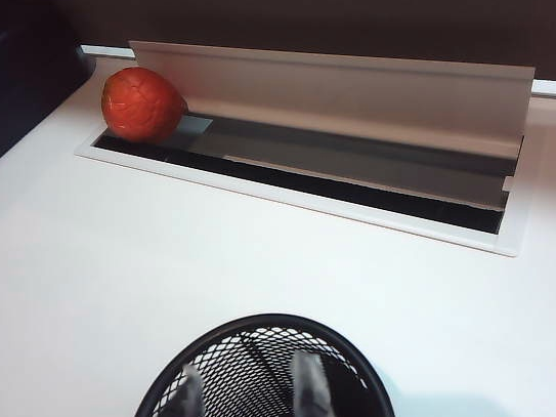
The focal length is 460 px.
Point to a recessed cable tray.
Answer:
(370, 176)

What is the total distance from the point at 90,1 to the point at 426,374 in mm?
490

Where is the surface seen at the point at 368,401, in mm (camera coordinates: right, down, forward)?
(30, 64, 157)

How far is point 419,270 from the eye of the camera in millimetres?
293

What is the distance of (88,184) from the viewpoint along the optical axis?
1.457 feet

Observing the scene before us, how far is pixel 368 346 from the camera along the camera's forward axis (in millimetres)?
270

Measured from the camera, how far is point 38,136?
528 mm

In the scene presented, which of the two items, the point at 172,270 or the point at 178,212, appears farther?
the point at 178,212

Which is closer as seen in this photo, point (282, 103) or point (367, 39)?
point (367, 39)

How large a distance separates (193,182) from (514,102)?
0.261 meters

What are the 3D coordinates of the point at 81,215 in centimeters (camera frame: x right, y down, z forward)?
(-17.3, 0.6, 41.8)

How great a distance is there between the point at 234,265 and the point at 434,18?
0.772 feet

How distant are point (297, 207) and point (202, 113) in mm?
183

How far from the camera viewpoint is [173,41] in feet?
1.629

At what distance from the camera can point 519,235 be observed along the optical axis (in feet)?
0.954

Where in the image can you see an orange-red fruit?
(141,103)

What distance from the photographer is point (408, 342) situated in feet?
0.868

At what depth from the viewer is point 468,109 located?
34.5cm
